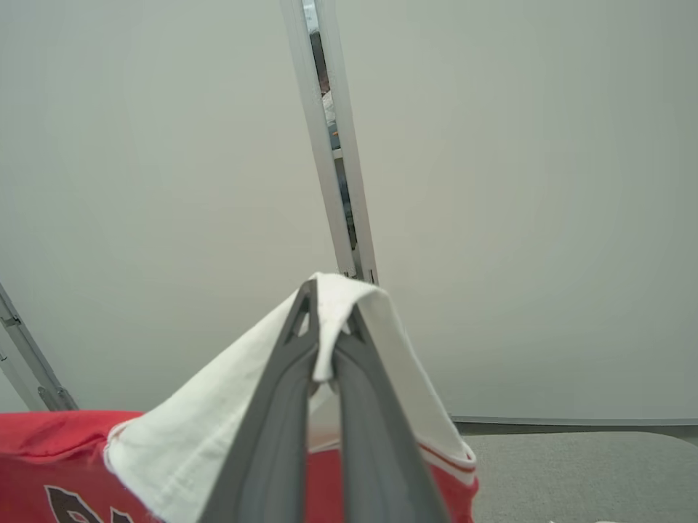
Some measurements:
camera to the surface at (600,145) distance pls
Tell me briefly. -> The camera is 64.5cm from the surface at (600,145).
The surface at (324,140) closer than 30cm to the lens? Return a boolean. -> false
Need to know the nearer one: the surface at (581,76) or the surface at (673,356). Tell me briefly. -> The surface at (581,76) is closest.
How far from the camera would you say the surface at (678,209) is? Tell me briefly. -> Approximately 66.5cm.
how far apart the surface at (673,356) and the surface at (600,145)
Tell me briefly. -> Roughly 47.6cm in a straight line.
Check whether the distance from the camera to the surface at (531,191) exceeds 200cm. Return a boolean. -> false
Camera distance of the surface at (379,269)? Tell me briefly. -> Roughly 78.4cm.
